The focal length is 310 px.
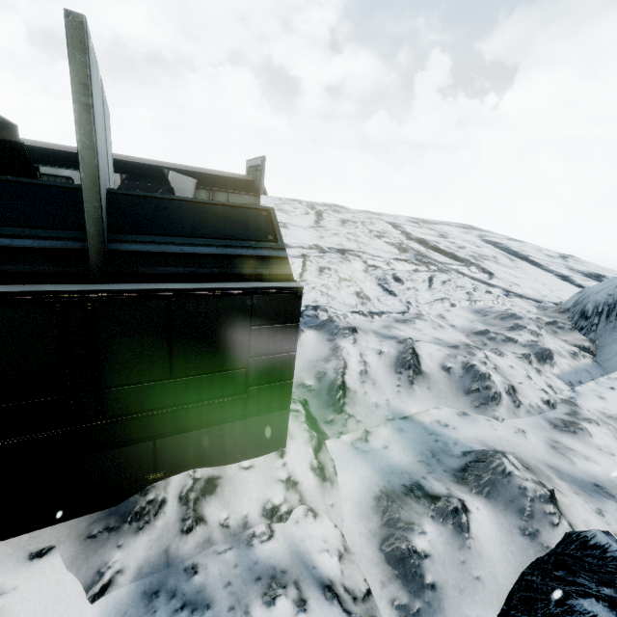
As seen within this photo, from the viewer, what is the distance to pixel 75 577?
3.22 meters

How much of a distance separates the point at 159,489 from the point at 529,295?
66.4 ft

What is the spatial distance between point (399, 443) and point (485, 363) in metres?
3.82

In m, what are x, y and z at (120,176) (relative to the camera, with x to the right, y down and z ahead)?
(-7.25, -5.09, 11.93)

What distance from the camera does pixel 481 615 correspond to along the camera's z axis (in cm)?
340

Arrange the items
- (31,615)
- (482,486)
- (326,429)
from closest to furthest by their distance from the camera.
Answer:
(31,615), (482,486), (326,429)

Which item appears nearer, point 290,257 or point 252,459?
point 252,459

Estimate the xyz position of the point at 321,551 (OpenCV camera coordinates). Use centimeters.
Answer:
(16, 291, 369)

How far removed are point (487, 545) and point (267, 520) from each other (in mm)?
2820

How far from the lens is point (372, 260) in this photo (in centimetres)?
1705

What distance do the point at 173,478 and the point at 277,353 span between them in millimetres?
2060

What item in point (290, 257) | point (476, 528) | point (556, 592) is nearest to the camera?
point (556, 592)

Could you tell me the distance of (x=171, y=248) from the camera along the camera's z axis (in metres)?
3.66

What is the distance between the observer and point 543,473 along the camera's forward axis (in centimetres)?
525

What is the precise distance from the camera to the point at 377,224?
2941 centimetres

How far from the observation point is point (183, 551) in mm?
3523

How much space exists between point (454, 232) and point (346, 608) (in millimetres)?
38528

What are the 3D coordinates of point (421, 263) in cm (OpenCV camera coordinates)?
(688, -272, 1875)

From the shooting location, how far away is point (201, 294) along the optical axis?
3.41 m

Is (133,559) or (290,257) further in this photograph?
(290,257)

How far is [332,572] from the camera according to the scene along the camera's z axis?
11.5 feet

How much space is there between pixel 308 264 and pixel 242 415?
10.8m

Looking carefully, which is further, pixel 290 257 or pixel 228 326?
pixel 290 257
